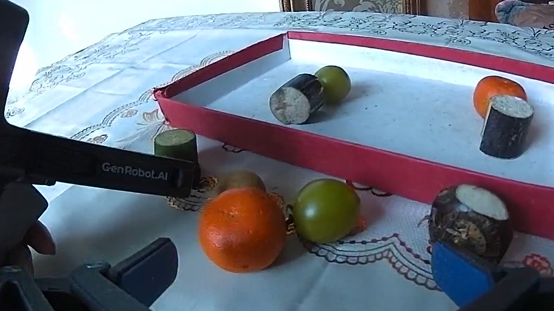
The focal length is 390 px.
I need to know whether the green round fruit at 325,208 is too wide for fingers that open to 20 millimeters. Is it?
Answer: yes
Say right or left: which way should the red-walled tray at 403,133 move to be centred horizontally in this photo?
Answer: left
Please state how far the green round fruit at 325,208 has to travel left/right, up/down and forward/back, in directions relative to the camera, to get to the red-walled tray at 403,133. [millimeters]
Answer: right: 62 millimeters, up: 39 millimeters, forward: 92 millimeters
